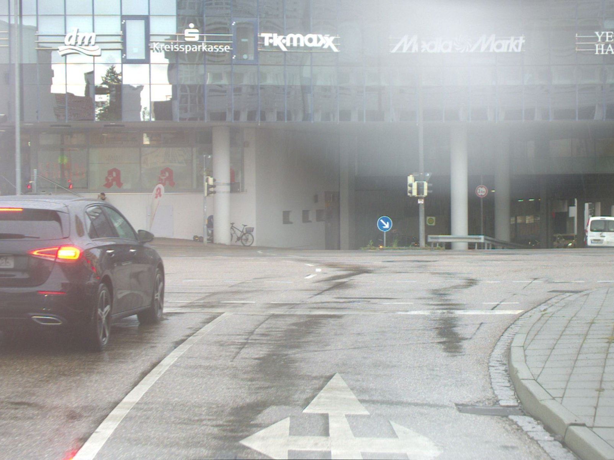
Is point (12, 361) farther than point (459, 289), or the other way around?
point (459, 289)

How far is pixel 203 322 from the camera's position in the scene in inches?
589

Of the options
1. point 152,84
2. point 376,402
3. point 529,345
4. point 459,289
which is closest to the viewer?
point 376,402

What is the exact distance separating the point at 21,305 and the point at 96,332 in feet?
2.44

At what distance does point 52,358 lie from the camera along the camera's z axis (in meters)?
11.8

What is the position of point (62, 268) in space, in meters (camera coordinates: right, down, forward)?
(-2.20, 0.34, 11.81)

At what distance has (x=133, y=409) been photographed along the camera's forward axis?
29.8ft

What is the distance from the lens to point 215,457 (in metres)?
7.64

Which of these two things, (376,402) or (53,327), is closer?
(376,402)

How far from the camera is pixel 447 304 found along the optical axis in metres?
17.3

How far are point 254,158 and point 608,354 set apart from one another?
52068mm

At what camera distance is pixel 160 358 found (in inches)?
466

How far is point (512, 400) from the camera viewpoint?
33.2 ft

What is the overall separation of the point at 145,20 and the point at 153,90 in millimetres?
3066

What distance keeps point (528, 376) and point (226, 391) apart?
2548mm

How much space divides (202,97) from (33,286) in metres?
46.3

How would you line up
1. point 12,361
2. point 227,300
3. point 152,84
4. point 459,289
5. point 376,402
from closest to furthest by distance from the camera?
1. point 376,402
2. point 12,361
3. point 227,300
4. point 459,289
5. point 152,84

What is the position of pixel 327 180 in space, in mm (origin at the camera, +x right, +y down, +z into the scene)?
(1127, -2650, 70409)

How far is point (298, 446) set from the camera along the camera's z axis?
26.3 feet

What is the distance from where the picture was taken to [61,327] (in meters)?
11.7

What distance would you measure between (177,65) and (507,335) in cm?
4484

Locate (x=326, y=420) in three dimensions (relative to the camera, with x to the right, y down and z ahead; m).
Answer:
(0.13, 1.27, 8.81)

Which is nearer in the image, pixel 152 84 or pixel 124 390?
pixel 124 390
